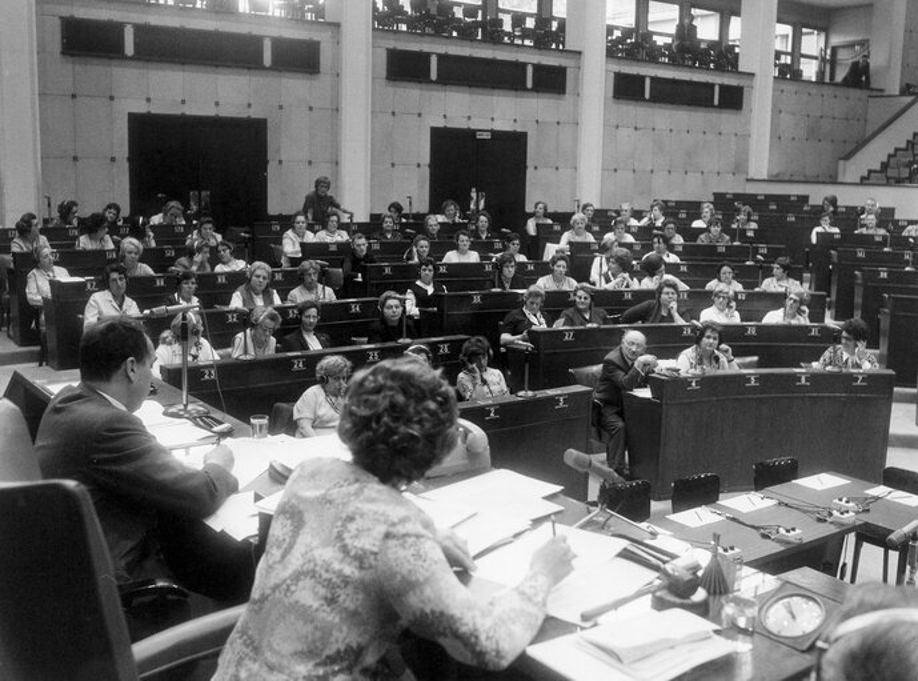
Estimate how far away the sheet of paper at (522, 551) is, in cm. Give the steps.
Edge pixels: (475, 570), (627, 543)
Physical span parallel to the image plane ≈ 39.3 cm
Apparent span = √((627 - 475)² + (570 - 543)²) = 154 px
Focal length ≈ 980 px
Distance from the camera = focal length · physical span / apparent span = 980 · 39.3 / 154 = 250.1 cm
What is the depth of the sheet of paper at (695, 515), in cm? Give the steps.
Edge pixels: (665, 517), (725, 519)
Physical span parallel to the image plane ≈ 26.1 cm
Apparent span = √((725 - 665)² + (519 - 517)²) = 60 px
Distance from the camera = focal length · physical span / apparent span = 980 · 26.1 / 60 = 426.3 cm
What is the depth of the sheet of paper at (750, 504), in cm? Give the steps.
Edge pixels: (717, 504), (776, 501)
Physical span parallel to the image plane ≈ 27.4 cm
Apparent span = √((776 - 717)² + (504 - 501)²) = 59 px
Distance from the camera = focal length · physical span / apparent span = 980 · 27.4 / 59 = 455.1 cm
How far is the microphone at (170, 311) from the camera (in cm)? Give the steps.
Edge pixels: (142, 315), (198, 306)
Physical span parallel to the image plane ≈ 24.9 cm
Apparent span = √((198 - 142)² + (315 - 306)²) = 57 px
Distance from the camera = focal length · physical span / apparent span = 980 · 24.9 / 57 = 428.1 cm
